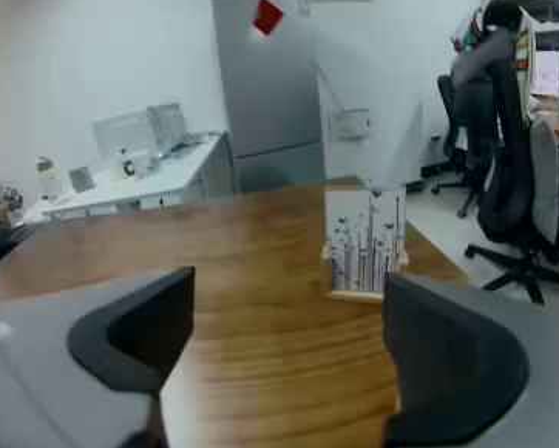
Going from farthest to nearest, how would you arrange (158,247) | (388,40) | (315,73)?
(388,40)
(315,73)
(158,247)

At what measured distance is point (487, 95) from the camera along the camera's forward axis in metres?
1.009

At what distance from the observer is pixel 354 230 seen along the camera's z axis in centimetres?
27.3

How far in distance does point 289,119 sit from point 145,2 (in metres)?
1.489

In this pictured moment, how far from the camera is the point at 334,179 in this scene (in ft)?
2.075

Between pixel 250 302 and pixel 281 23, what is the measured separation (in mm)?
1245

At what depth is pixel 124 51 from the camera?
1.266 metres

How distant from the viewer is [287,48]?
0.973 metres

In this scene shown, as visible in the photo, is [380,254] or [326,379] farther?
[380,254]

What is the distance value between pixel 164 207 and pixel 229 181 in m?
1.103

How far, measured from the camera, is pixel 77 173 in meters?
0.757

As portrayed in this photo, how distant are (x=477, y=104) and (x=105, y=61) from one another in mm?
2750

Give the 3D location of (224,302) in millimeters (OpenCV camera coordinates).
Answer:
(-76, 111, 330)

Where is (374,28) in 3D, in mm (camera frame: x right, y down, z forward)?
(703, -1375, 1224)

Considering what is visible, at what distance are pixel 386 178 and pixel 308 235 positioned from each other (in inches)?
65.75

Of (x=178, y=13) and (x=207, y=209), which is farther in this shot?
(x=178, y=13)

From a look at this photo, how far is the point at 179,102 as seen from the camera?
1.515m

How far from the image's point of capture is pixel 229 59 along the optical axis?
0.930 m

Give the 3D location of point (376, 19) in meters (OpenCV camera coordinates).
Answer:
(0.716, -1.440, 1.187)

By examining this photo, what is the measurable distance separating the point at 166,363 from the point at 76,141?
2.403 metres

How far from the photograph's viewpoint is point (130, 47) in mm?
1255

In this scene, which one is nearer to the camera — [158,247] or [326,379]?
[326,379]

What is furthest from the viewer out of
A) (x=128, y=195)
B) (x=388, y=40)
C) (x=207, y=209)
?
(x=388, y=40)
